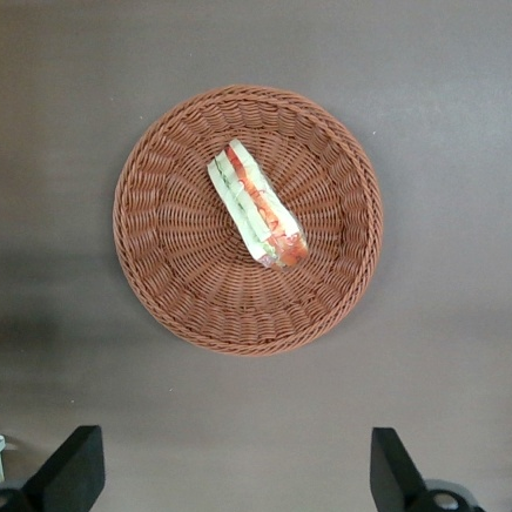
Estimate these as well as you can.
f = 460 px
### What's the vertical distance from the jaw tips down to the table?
I'd estimate 404 mm.

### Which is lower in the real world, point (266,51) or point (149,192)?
It's point (266,51).

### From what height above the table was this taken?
It's 549 mm up.

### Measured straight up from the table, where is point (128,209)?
It's 41 mm up.

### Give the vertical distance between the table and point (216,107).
Its height is 40 mm.

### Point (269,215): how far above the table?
It's 114 mm up.

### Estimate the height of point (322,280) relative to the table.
It's 17 mm up.

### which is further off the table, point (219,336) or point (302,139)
Point (219,336) is higher.

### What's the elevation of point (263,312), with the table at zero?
Its height is 16 mm.

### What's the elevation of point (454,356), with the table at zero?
It's 0 mm up.

